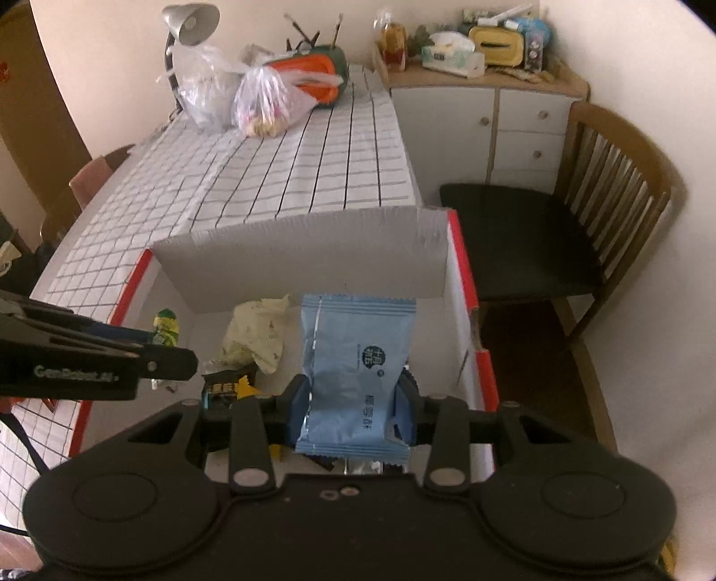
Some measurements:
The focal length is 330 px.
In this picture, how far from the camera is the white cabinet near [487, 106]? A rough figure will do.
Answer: roughly 72 centimeters
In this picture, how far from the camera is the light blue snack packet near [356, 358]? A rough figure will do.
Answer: roughly 14 centimeters
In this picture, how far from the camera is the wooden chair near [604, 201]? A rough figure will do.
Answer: roughly 67 centimeters
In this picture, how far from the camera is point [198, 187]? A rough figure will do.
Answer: roughly 53 centimeters
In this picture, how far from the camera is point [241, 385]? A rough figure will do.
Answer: roughly 26 centimeters
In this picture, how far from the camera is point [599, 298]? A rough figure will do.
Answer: roughly 70 centimeters
